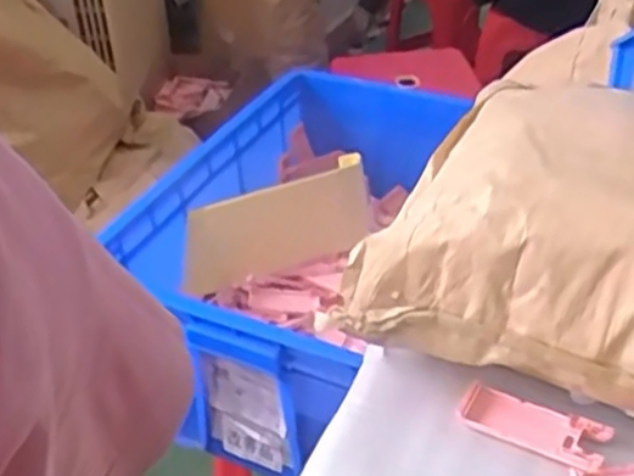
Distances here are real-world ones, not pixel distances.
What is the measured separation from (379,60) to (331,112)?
0.879 m

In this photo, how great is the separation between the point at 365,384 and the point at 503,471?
0.416 ft

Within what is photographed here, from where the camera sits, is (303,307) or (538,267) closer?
(538,267)

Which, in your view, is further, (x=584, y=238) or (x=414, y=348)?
(x=414, y=348)

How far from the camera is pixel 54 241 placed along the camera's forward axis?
0.277 m

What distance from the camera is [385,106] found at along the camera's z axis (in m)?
1.217

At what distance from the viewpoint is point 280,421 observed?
90.7 centimetres

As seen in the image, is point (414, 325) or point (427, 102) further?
point (427, 102)

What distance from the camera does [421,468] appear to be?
0.620 m

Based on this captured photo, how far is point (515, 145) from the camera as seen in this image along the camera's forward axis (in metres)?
0.682

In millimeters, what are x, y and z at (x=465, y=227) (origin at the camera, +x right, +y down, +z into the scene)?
(106, -8, 624)

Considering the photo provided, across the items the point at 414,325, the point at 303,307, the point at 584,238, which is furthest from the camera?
the point at 303,307

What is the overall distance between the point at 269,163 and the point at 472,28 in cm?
116.4

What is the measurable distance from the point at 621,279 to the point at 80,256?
40.2 cm

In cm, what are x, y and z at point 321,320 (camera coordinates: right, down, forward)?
(0.4, 6.3, 66.6)

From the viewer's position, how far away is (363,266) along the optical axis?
0.657 m

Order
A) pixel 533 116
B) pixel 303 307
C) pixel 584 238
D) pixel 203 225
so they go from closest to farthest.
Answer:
1. pixel 584 238
2. pixel 533 116
3. pixel 303 307
4. pixel 203 225

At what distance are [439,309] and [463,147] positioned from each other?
0.164 meters

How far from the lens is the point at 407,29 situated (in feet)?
8.265

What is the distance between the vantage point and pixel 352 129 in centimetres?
126.0

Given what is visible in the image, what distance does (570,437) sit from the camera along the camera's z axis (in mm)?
635

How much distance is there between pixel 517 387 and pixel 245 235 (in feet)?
1.832

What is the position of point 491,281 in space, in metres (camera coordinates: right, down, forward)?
(0.121, 0.031, 0.614)
